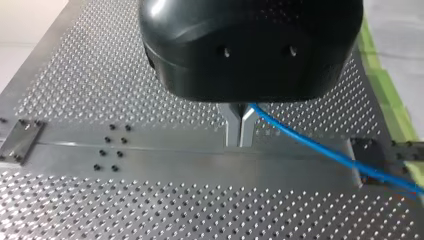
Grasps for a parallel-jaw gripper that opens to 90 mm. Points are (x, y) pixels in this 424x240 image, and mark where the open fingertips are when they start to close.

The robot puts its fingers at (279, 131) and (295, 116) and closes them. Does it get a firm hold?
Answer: No

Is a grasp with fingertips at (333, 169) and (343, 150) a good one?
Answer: Yes

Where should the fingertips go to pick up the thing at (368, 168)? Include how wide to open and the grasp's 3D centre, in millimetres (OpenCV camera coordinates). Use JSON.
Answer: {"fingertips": [[334, 173], [341, 145]], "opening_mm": 66, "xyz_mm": [215, 52, 534]}

